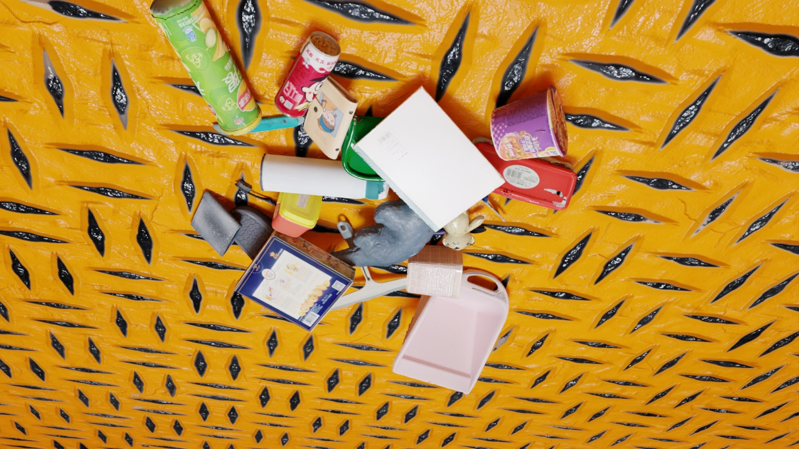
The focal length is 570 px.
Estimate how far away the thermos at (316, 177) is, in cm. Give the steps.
Opposite edges: (259, 174), (388, 187)
True span parallel to the image plane ~ 23.0 cm
Apparent span = sqrt((388 - 259)**2 + (187 - 174)**2) = 130 px
Distance from the camera = focal length * true span / apparent span = 570 * 23.0 / 130 = 100.8 cm
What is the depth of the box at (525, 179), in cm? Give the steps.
Opposite edges: (475, 145), (576, 180)
True span parallel to the image plane ~ 18.9 cm
Apparent span = sqrt((576 - 475)**2 + (180 - 145)**2) = 107 px
Distance from the camera = focal length * true span / apparent span = 570 * 18.9 / 107 = 100.7 cm
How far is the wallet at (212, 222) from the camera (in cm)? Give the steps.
Opposite edges: (197, 206), (233, 242)
True span parallel to the image plane ~ 10.1 cm
Apparent span = sqrt((233 - 197)**2 + (242 - 206)**2) = 51 px
Distance from the camera = focal length * true span / apparent span = 570 * 10.1 / 51 = 112.9 cm
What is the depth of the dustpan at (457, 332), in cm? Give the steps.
Opposite edges: (481, 270), (433, 384)
True span parallel to the image plane ~ 28.2 cm
Apparent span = sqrt((481 - 433)**2 + (384 - 270)**2) = 124 px
Distance from the camera = focal length * true span / apparent span = 570 * 28.2 / 124 = 129.6 cm
